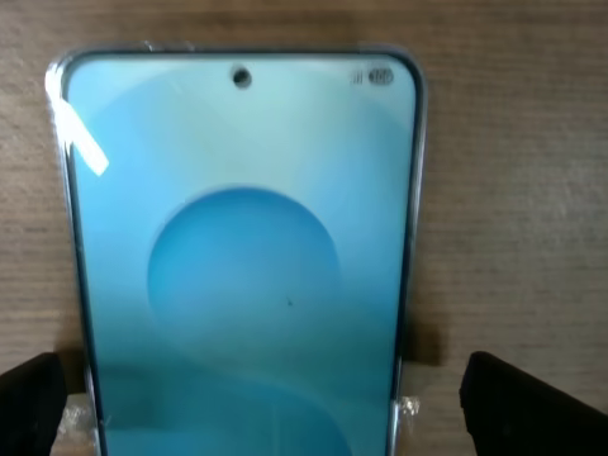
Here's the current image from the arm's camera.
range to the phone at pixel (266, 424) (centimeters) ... 9.6
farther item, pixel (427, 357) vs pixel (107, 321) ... pixel (427, 357)
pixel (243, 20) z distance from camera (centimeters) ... 8.5
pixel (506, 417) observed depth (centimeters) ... 8.3
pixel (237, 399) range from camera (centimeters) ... 9.4
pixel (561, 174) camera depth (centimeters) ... 10.4
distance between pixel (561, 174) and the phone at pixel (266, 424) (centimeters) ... 9.3
